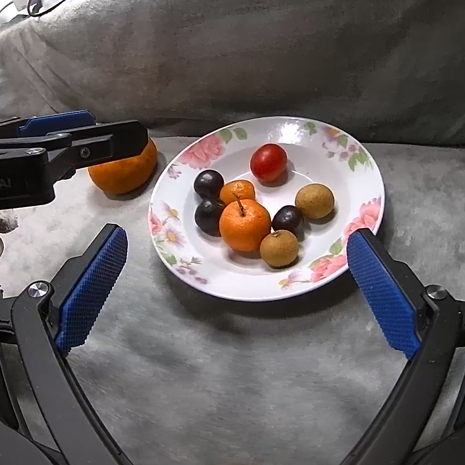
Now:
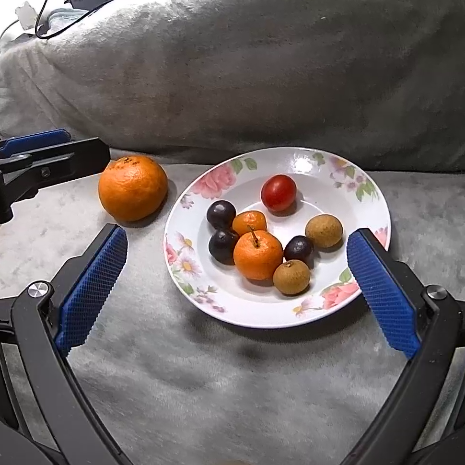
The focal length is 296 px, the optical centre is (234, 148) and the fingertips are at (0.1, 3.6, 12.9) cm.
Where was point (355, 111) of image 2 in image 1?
[348, 80]
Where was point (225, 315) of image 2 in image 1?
[208, 287]
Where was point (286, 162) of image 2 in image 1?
[277, 131]
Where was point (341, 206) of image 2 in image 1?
[333, 176]
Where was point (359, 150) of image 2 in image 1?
[353, 120]
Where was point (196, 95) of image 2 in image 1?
[185, 65]
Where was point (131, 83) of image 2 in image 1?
[120, 55]
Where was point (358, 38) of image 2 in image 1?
[349, 3]
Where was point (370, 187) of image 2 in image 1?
[364, 156]
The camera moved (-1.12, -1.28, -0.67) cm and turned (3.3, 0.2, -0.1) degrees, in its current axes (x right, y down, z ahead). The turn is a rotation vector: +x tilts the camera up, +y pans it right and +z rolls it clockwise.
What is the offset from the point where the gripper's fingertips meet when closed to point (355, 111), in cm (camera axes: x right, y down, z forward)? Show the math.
In image 1: (348, 80)
Lens distortion: too large to triangulate
Depth by eye ~ 25.6 cm
Right of the camera ~ 11.2 cm
Down from the camera ~ -3.4 cm
Offset = (right, down, depth) - fingertips = (11.2, -3.4, 25.6) - (0.1, 3.6, 12.9) = (11.1, -7.0, 12.7) cm
Between the fingers? no
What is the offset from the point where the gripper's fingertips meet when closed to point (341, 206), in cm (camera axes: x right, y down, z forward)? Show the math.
In image 1: (333, 176)
Lens distortion: too large to triangulate
Depth by eye ~ 23.7 cm
Right of the camera ~ 9.1 cm
Down from the camera ~ 5.0 cm
Offset = (right, down, depth) - fingertips = (9.1, 5.0, 23.7) - (0.1, 3.6, 12.9) = (9.0, 1.4, 10.8) cm
Between the fingers? no
